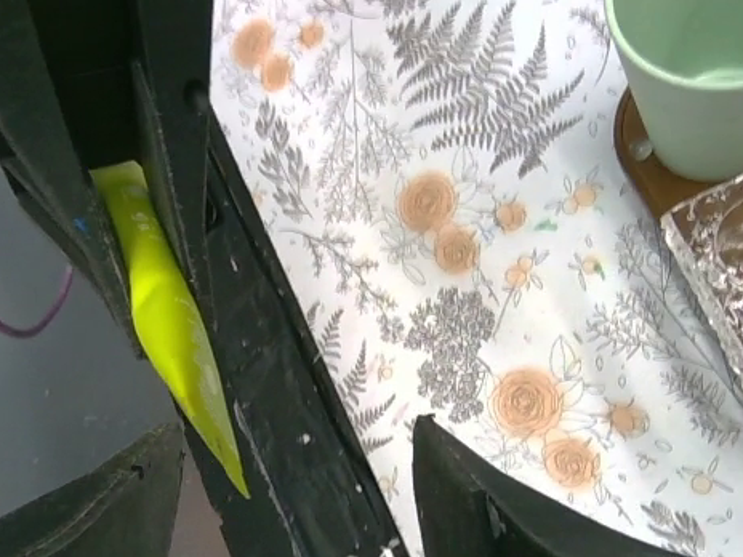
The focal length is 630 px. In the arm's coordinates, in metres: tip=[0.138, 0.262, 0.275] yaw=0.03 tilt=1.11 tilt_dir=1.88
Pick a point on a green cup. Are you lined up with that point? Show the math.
Green cup: pixel (713, 37)
Going straight down, the gripper lands at: (519, 447)
Error right in the picture ≈ 0.113 m
Error up in the picture ≈ 0.193 m
Picture right, in the arm's axes = (cos(yaw), sin(yaw)) = (cos(0.03), sin(0.03)) = (1.000, 0.030)
Picture up, in the arm's axes = (-sin(yaw), cos(yaw)) = (-0.030, 1.000)
Move = error right × picture right + error up × picture up = 0.113 × (1.000, 0.030) + 0.193 × (-0.030, 1.000) = (0.107, 0.196) m
Goal = tip + move = (0.138, 0.262) + (0.107, 0.196) = (0.245, 0.458) m
Length of the move = √(0.107² + 0.196²) = 0.223 m
Lined up (within 0.02 m)? 0.223 ≥ 0.02, so no
